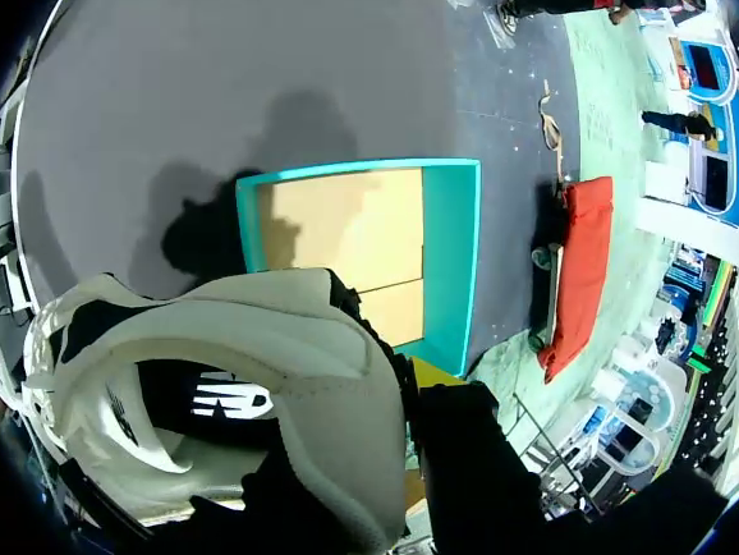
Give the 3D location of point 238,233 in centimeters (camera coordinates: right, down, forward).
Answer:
(-20.1, -6.4, 37.7)

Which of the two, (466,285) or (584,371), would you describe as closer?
(466,285)

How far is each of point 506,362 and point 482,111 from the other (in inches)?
80.21

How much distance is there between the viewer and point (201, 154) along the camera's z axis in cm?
31.3

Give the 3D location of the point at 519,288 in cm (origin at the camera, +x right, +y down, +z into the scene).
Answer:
(113.0, 9.5, 182.8)

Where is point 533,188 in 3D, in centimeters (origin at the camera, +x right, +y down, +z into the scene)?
(113.0, -60.7, 155.5)

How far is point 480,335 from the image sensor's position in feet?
6.039

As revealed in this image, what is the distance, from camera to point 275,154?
1.161 ft

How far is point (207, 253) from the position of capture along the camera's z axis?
369mm

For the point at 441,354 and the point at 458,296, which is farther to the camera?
the point at 441,354

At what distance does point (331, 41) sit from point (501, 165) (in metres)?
1.419

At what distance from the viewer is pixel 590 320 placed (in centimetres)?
192.0

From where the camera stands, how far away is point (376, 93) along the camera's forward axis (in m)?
0.366

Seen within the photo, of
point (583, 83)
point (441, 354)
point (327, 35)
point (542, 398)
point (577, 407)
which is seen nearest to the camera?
point (327, 35)

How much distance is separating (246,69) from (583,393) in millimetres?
6825

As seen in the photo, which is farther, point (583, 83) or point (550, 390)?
point (550, 390)

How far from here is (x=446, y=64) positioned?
1.238ft

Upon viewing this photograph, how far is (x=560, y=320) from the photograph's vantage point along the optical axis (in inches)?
65.34

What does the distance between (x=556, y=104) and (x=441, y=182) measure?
2016 millimetres

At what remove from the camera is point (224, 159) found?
33.0 centimetres

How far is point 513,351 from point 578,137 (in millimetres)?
2017

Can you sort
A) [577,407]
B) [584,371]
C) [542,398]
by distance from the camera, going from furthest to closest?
[577,407]
[584,371]
[542,398]

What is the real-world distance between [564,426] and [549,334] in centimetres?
414.9
